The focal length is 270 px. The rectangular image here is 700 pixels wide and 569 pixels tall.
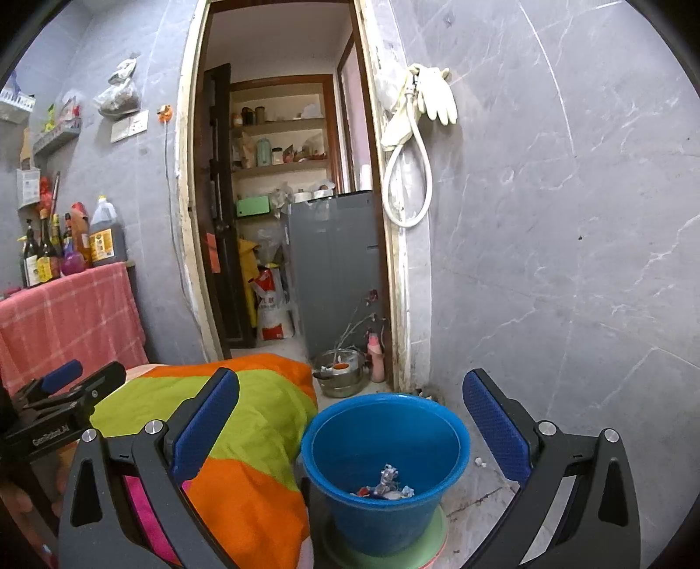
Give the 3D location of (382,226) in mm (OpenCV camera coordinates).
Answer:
(130, -246, 979)

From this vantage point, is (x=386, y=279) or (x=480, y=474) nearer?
(x=480, y=474)

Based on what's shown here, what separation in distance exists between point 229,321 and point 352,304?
0.862 meters

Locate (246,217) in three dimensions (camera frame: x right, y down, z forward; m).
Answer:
(-0.745, -0.552, 1.850)

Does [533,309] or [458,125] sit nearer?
[533,309]

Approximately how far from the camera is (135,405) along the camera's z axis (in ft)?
1.085

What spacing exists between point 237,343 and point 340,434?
1.414 meters

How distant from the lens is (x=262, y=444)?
28.3 centimetres

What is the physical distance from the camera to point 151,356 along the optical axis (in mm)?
793

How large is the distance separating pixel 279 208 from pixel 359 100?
970 millimetres

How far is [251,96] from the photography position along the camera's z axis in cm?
173.6

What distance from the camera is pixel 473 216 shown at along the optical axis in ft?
2.182

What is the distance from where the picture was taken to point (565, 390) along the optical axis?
39.9cm

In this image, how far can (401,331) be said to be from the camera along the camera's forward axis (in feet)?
3.362

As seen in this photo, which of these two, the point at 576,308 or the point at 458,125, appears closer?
the point at 576,308

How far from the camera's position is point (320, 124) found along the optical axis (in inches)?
75.85

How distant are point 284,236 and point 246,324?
2.222 ft
